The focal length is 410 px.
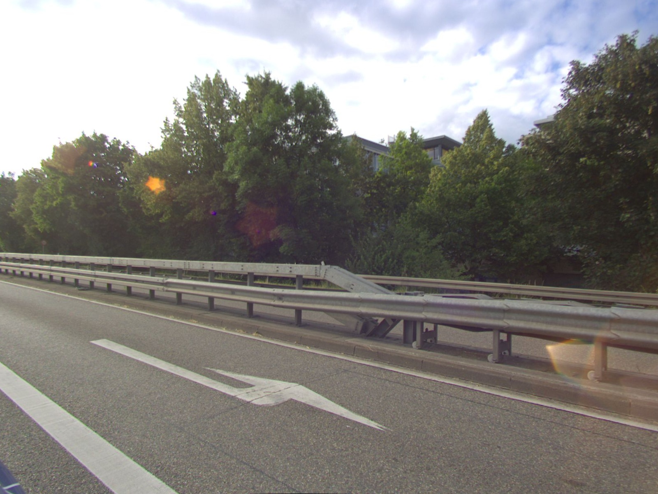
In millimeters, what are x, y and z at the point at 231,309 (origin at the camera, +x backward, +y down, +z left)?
(-10832, 1622, 2605)

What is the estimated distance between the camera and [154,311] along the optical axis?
906 cm

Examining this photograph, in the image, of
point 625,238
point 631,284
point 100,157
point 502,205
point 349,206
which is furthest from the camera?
point 100,157

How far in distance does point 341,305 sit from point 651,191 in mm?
13024

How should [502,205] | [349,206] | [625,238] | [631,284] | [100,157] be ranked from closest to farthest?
[631,284] → [625,238] → [502,205] → [349,206] → [100,157]

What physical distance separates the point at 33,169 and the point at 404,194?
47.1 m

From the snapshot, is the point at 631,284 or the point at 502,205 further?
the point at 502,205

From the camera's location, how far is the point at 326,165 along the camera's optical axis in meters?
22.0

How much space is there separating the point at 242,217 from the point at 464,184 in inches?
556

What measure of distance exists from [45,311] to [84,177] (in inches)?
1378

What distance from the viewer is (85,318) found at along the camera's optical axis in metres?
8.49

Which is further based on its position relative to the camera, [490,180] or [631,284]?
[490,180]

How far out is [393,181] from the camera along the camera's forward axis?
33.7 meters

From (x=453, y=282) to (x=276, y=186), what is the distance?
395 inches

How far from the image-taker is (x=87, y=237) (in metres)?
45.1

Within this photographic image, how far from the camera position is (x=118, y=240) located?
1611 inches

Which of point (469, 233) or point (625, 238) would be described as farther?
point (469, 233)

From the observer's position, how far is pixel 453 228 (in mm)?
26451

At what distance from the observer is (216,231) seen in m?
30.4

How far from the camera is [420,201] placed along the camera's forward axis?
108 feet

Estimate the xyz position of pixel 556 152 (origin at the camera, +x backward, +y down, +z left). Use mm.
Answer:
(-14813, -3214, -7898)

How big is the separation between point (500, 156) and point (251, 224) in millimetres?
15412

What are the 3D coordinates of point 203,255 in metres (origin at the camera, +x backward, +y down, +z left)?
(-30.09, 0.59, 9.37)
